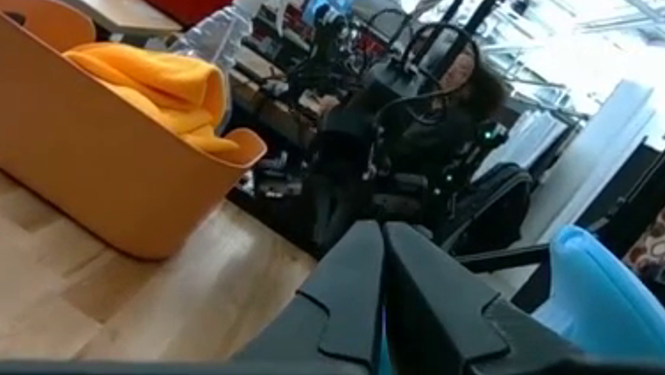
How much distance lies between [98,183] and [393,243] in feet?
1.40

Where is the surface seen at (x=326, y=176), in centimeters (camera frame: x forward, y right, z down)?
(59.7, -0.6, -1.3)

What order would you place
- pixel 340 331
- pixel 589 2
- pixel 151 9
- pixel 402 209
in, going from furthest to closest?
pixel 589 2
pixel 151 9
pixel 402 209
pixel 340 331

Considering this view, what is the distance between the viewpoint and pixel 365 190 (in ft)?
1.93

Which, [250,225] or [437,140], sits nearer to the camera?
[437,140]

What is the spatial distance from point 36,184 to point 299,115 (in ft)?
4.58

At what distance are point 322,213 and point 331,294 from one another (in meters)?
0.50

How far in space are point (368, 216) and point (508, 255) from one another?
27.3 cm

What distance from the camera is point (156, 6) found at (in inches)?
78.74

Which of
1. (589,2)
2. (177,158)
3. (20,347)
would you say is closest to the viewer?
(20,347)

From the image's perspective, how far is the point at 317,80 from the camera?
6.729ft

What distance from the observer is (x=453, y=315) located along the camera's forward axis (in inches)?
2.74

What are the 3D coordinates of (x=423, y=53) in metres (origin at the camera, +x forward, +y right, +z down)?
(0.700, 0.113, -0.166)

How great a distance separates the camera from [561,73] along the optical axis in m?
5.13

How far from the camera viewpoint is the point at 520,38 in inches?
200.77

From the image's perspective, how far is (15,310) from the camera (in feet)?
1.20

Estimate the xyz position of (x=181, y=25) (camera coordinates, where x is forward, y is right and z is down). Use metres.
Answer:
(1.996, -0.535, -0.574)

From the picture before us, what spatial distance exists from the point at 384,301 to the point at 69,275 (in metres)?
0.40

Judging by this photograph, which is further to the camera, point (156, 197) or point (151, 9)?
point (151, 9)

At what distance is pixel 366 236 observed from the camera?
96mm

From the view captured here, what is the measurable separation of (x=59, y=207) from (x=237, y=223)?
258mm

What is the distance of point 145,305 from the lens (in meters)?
0.46

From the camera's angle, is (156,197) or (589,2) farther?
(589,2)
